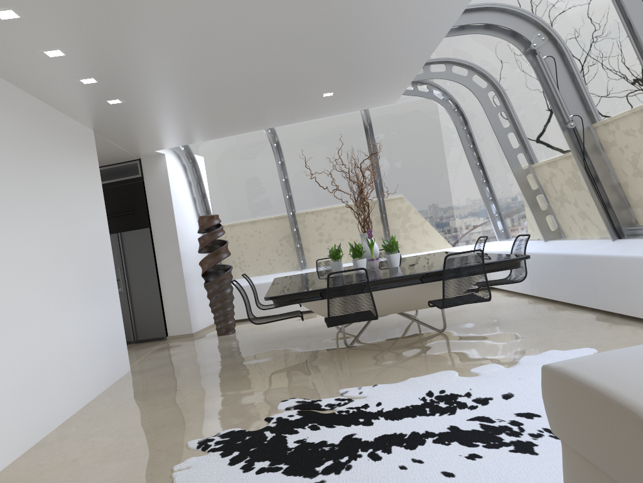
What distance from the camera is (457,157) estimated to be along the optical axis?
8.98 m

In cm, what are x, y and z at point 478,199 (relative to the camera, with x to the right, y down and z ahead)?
(258, -70, 914)

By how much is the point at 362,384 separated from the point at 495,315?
108 inches

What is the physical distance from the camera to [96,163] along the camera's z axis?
21.7 ft

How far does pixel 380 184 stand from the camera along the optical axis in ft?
30.4

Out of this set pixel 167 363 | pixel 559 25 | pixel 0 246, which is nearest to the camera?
pixel 0 246

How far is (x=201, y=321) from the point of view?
30.0 ft

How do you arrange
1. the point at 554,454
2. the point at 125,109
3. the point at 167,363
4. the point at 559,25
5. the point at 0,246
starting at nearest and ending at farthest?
the point at 554,454, the point at 0,246, the point at 559,25, the point at 125,109, the point at 167,363

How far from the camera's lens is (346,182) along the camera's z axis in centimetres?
936

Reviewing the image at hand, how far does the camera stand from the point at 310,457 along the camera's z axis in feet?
10.1

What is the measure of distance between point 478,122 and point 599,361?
303 inches

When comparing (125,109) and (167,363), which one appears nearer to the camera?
(125,109)

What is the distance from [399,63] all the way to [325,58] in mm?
945

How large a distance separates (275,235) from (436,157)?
119 inches

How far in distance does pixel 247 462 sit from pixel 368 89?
483 cm

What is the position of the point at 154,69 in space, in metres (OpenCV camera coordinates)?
(-1.48, -1.51, 4.91)

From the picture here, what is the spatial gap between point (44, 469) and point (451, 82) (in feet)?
22.4

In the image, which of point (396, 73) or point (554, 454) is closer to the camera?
point (554, 454)

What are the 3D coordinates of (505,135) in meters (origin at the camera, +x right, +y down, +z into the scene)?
(2.40, -1.38, 7.24)

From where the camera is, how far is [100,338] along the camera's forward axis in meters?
5.86

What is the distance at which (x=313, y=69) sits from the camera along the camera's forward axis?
18.4ft

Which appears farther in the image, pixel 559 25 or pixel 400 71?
pixel 400 71

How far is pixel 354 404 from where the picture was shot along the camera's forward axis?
3919 millimetres
